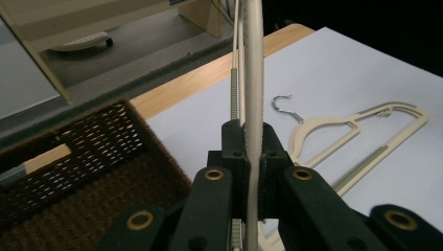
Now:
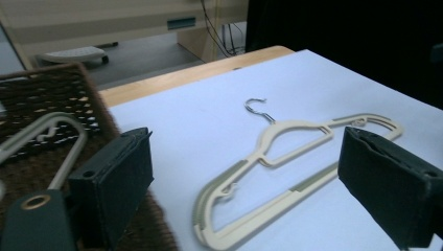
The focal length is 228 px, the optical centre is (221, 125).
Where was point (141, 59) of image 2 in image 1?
[145, 37]
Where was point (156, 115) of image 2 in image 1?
[190, 124]
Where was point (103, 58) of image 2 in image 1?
[107, 40]
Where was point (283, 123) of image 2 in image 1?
[312, 122]
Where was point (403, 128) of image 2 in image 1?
[429, 114]
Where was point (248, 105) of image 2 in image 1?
[275, 103]
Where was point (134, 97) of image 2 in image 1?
[163, 104]
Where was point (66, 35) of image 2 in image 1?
[70, 25]
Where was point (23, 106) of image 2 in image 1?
[83, 143]
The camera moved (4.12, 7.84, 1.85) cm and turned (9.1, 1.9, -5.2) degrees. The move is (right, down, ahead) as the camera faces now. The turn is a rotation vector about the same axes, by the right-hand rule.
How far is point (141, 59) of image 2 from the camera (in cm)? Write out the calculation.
Match in image 1: (145, 37)
Lens distortion: small
With the camera's turn undone = (145, 37) rotated by (-9.1, -1.9, 5.2) degrees = (147, 69)
Parallax in y = 69 - 59 = 10 px
Pixels from centre = 69 - 125 = -56 px
Depth = (focal length * move down - pixels from centre * move ahead) / parallax = (228 * 7.84 - (-56) * 1.85) / 10 = (1787.52 - (-103.6)) / 10 = 1891.12 / 10 = 189.1 cm
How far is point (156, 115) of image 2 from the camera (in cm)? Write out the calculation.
Match in image 1: (190, 124)
Lens distortion: small
With the camera's turn undone = (190, 124) rotated by (-9.1, -1.9, 5.2) degrees = (180, 157)
Parallax in y = 157 - 115 = 42 px
Pixels from centre = 157 - 125 = 32 px
Depth = (focal length * move down - pixels from centre * move ahead) / parallax = (228 * 7.84 - 32 * 1.85) / 42 = (1787.52 - 59.2) / 42 = 1728.32 / 42 = 41.2 cm
